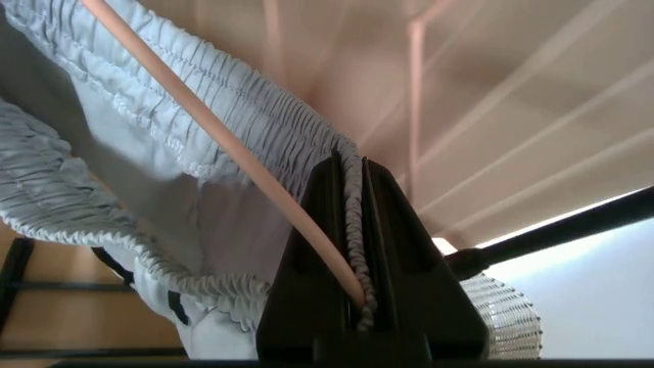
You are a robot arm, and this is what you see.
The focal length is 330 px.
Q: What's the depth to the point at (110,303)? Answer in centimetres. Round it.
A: The point at (110,303) sits about 84 cm away.
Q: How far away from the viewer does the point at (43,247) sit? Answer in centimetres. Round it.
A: The point at (43,247) sits about 83 cm away.
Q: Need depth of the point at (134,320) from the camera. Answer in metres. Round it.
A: 0.85 m, roughly.
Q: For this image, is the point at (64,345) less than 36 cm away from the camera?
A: no
